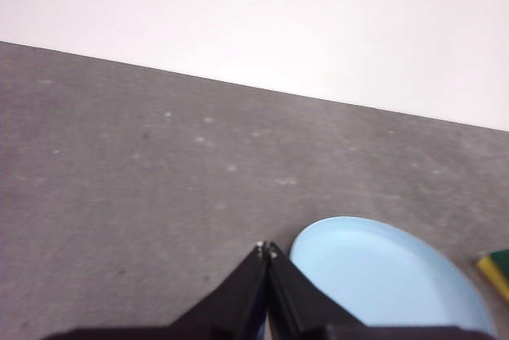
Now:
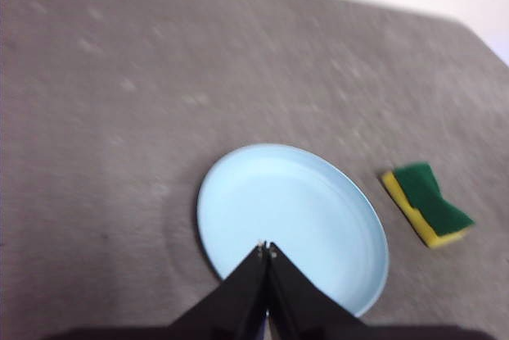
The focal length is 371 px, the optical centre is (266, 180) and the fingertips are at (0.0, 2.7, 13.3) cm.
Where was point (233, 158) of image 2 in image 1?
[321, 224]
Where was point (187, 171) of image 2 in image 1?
[279, 235]
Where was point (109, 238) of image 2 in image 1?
[210, 279]
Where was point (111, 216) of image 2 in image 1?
[213, 263]
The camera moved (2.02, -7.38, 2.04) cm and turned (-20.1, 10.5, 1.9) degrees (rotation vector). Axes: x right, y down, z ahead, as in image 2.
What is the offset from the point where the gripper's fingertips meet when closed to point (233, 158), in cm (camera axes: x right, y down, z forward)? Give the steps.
Same point in image 1: (321, 224)
Lens distortion: small
Without the rotation = (321, 224) rotated by (20.1, -10.5, -1.9) degrees = (252, 91)
Parallax in y = 91 - 158 = -67 px
Pixels from centre = 91 - 180 = -89 px
Depth = (focal length * move down - pixels from centre * move ahead) / parallax = (371 * (-7.38) - (-89) * 2.04) / (-67) = (-2737.98 - (-181.56)) / (-67) = -2556.42 / (-67) = 38.2 cm
Right of the camera = (x - centre x) * depth / focal length = (233 - 266) * 38.2 / 371 = -3.4 cm
Down from the camera = (y - centre y) * depth / focal length = (158 - 180) * 38.2 / 371 = -2.3 cm
From the fingertips = (right, down, depth) - fingertips = (-3.4, -2.3, 38.2) - (0.0, 2.7, 13.3) = (-3.4, -5.0, 24.9) cm
Is that point where the fingertips would close? no
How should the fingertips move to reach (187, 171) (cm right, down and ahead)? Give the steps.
Same point in image 1: (279, 235)
Lens distortion: small
Without the rotation = (279, 235) rotated by (20.1, -10.5, -1.9) degrees = (209, 104)
Parallax in y = 104 - 171 = -67 px
Pixels from centre = 104 - 180 = -76 px
Depth = (focal length * move down - pixels from centre * move ahead) / parallax = (371 * (-7.38) - (-76) * 2.04) / (-67) = (-2737.98 - (-155.04)) / (-67) = -2582.94 / (-67) = 38.6 cm
Right of the camera = (x - centre x) * depth / focal length = (187 - 266) * 38.6 / 371 = -8.2 cm
Down from the camera = (y - centre y) * depth / focal length = (171 - 180) * 38.6 / 371 = -0.9 cm
From the fingertips = (right, down, depth) - fingertips = (-8.2, -0.9, 38.6) - (0.0, 2.7, 13.3) = (-8.2, -3.6, 25.3) cm
Is that point where the fingertips would close? no
